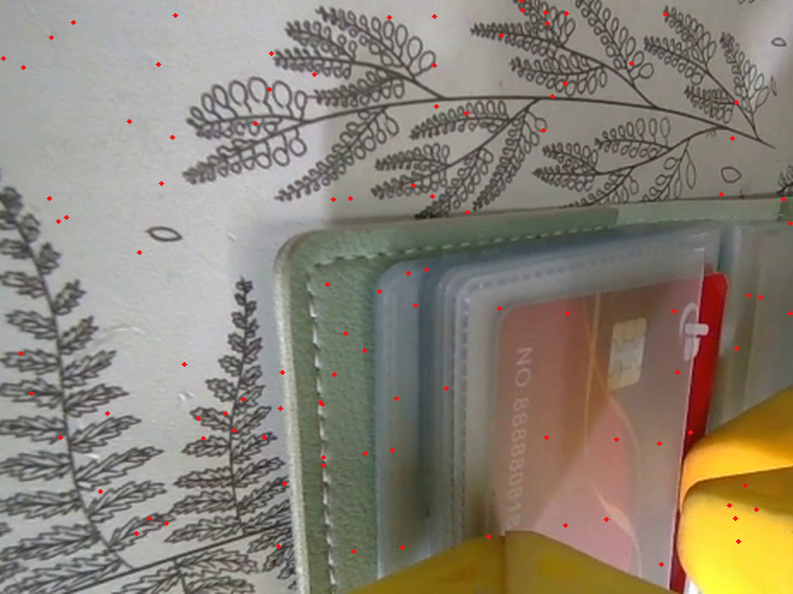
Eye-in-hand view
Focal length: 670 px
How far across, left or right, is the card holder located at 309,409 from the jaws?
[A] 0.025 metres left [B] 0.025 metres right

A

